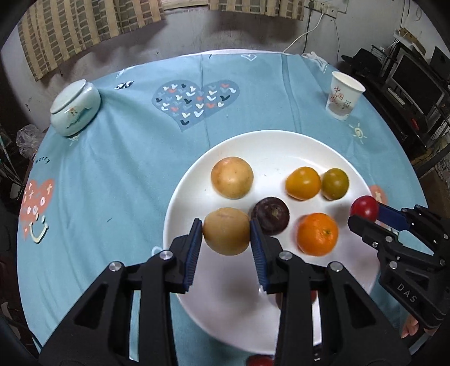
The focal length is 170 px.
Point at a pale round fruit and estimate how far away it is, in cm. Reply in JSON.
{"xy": [225, 226], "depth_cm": 10.4}
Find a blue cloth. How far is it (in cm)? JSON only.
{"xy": [105, 183], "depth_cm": 20.9}
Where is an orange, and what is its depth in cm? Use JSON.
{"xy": [317, 231], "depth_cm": 14.2}
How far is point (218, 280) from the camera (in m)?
0.153
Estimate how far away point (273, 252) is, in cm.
8.3
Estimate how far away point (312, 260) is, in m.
0.162
